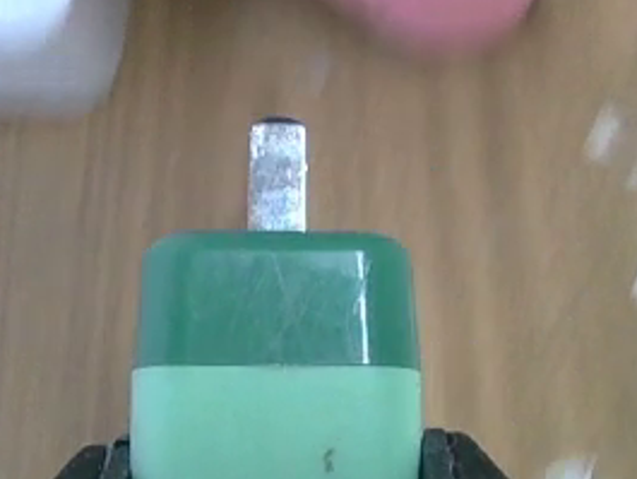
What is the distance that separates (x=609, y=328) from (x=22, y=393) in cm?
10.4

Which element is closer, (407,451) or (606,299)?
(407,451)

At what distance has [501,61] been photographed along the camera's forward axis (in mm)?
156

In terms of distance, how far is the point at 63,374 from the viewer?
173mm

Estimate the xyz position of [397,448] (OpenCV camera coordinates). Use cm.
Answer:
(0.7, 1.8, 8.4)

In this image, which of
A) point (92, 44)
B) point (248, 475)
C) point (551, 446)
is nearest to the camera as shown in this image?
point (248, 475)

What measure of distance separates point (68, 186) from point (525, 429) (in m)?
0.097

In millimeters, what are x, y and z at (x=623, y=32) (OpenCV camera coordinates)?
(48, -33, 150)

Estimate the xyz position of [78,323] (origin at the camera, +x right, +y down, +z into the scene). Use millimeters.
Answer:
(-45, 15, 175)

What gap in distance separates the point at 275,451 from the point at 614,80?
0.307ft

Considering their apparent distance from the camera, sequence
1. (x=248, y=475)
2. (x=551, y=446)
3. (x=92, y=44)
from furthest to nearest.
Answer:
(x=92, y=44), (x=551, y=446), (x=248, y=475)

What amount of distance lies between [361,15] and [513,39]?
2.8 cm

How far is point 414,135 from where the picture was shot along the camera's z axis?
6.26 inches

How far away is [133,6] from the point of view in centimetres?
18.7

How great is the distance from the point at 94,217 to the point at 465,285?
0.072 m

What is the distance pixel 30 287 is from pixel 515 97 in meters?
0.097

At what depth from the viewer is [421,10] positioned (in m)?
0.148

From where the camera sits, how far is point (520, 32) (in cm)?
15.6

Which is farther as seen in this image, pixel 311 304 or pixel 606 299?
pixel 606 299

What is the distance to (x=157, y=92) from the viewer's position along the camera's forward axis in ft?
0.590

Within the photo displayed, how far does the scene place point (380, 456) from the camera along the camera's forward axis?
8.3 centimetres

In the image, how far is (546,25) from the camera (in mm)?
155

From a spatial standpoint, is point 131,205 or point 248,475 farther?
point 131,205
